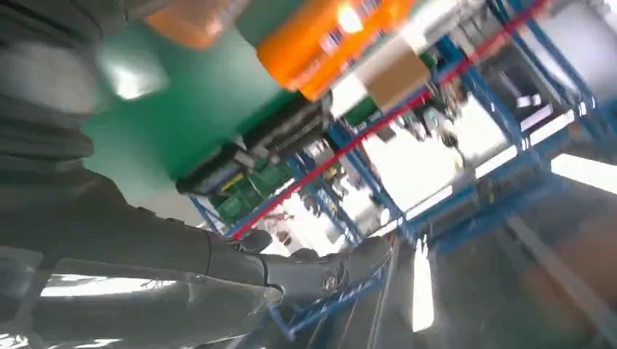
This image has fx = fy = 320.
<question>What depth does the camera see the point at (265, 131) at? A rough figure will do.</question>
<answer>It's about 80 cm away.</answer>
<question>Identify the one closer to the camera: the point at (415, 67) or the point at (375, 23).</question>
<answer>Closer: the point at (375, 23)</answer>
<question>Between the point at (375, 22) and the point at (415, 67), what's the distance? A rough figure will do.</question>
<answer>It's about 76 cm.</answer>
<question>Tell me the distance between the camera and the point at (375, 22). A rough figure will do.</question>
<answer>I'd estimate 54 cm.</answer>
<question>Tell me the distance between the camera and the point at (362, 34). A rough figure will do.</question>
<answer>54 cm or so.</answer>
